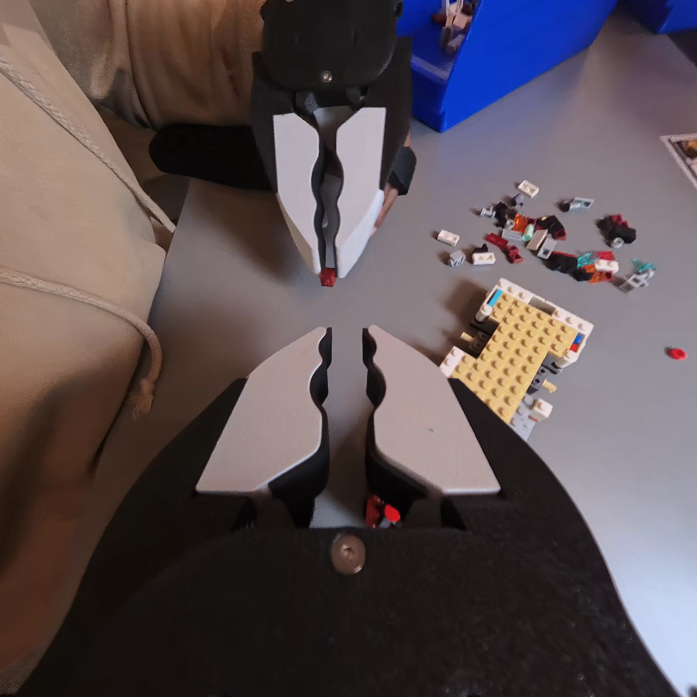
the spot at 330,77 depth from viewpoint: 15.7 centimeters.
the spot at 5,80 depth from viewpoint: 14.9 centimeters.
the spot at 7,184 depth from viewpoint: 14.3 centimeters.
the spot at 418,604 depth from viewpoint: 4.4 centimeters.
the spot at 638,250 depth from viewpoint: 23.5 centimeters.
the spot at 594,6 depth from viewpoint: 30.3 centimeters.
